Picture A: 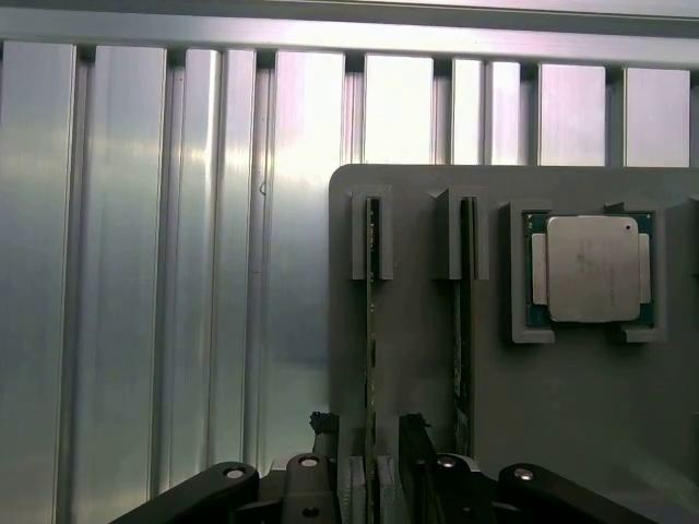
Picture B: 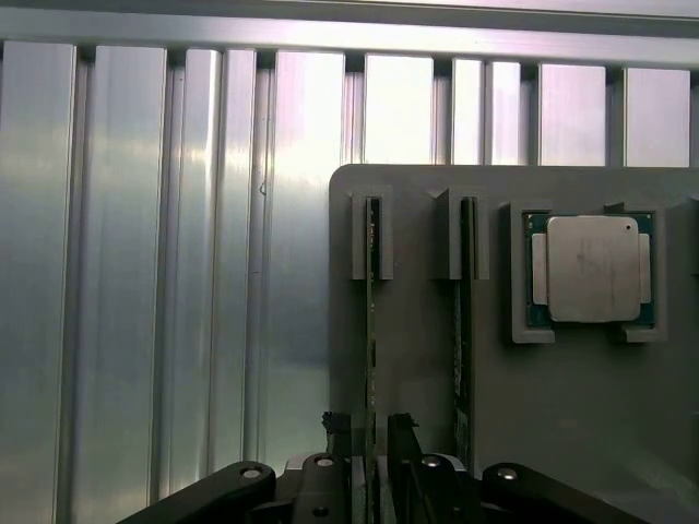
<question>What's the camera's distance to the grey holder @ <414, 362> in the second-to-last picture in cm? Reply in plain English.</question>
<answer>Approximately 18.1 cm.</answer>
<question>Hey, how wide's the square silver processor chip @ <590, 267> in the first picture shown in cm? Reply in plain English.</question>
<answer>Something like 3.8 cm.</answer>
